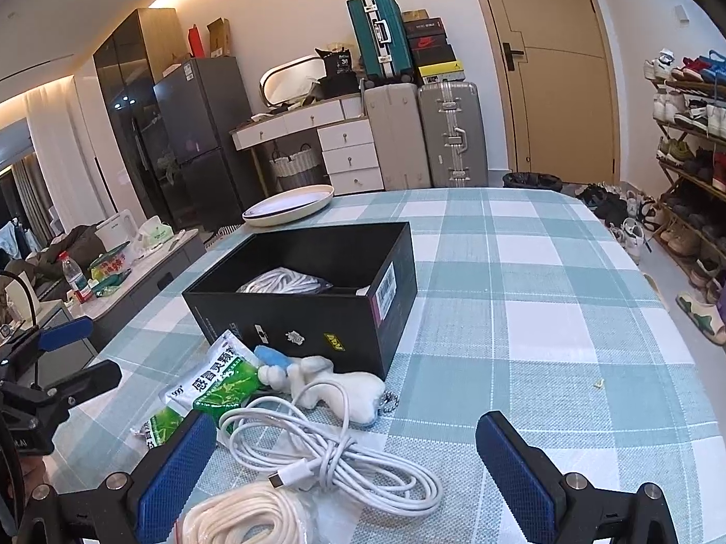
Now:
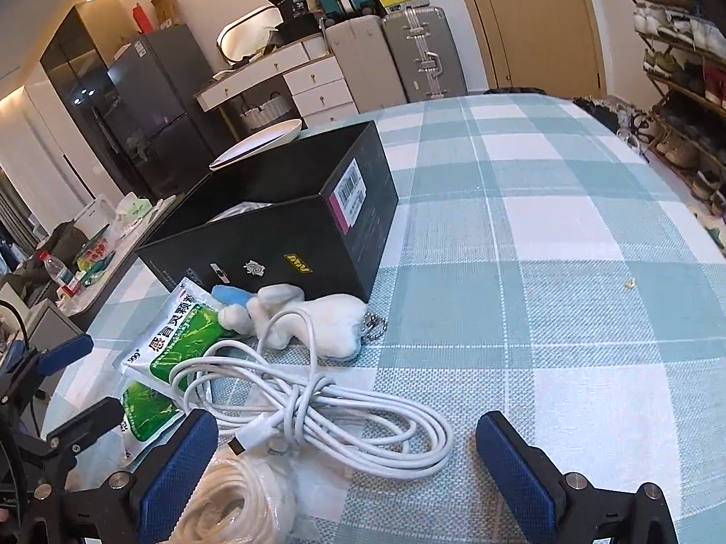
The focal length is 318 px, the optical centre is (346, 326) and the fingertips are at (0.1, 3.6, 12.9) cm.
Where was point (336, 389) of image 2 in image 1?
[358, 447]
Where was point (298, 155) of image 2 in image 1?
[339, 239]
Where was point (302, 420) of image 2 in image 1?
[334, 467]
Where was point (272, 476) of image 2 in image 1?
[301, 507]
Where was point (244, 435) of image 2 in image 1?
[285, 473]
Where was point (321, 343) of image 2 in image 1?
[350, 411]
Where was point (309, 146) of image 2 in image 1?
[350, 233]
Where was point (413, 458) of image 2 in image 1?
[413, 502]
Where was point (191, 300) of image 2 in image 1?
[233, 352]
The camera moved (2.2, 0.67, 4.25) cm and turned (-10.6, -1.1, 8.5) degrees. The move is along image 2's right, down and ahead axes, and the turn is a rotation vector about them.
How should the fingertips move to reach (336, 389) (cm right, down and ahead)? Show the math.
Match in image 1: (358, 447)
Lens distortion: too large to triangulate
Depth by eye: about 13.2 cm
Right of the camera = (x - centre x) * depth / focal length = (336 - 346) * 13.2 / 318 = -0.4 cm
Down from the camera = (y - centre y) * depth / focal length = (389 - 326) * 13.2 / 318 = 2.6 cm
From the fingertips = (right, down, depth) - fingertips = (-0.4, 2.6, 13.2) - (0.1, 3.6, 12.9) = (-0.5, -1.0, 0.3) cm
Between the fingers? maybe
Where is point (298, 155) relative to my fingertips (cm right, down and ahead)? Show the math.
Match in image 1: (339, 239)
Lens distortion: too large to triangulate
Depth by eye: about 23.5 cm
Right of the camera: about -4.0 cm
Down from the camera: about -14.2 cm
From the fingertips = (right, down, depth) - fingertips = (-4.0, -14.2, 23.5) - (0.1, 3.6, 12.9) = (-4.1, -17.8, 10.6) cm
Between the fingers? no
